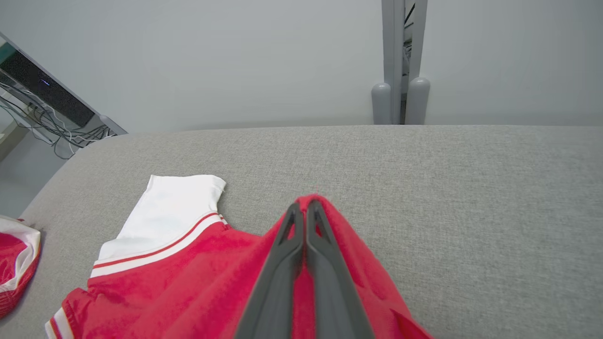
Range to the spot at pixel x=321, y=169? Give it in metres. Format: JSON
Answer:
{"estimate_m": 0.229}
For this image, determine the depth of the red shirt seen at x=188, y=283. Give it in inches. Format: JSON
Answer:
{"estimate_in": 6.9}
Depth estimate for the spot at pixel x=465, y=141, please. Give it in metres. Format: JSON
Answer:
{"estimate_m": 0.202}
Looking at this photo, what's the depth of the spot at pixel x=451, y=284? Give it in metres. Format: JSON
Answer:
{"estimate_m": 0.141}
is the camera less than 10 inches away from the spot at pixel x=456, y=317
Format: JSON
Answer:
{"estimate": true}
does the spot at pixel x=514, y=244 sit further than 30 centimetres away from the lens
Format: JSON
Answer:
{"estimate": false}
